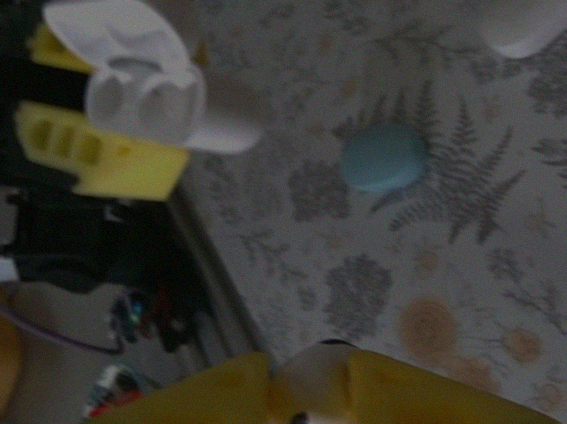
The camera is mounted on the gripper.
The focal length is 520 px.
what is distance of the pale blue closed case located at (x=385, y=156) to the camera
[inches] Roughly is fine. 13 inches
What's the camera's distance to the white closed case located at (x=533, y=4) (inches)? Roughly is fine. 11 inches
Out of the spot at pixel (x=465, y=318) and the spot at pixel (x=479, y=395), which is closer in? the spot at pixel (x=479, y=395)
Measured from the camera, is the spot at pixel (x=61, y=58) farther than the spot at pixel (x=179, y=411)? yes
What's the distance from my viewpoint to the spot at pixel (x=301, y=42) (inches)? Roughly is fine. 18 inches
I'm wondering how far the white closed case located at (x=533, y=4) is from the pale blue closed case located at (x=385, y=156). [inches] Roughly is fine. 5 inches
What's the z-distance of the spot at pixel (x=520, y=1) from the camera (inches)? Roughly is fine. 11 inches
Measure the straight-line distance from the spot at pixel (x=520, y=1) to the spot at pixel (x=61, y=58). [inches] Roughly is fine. 10 inches
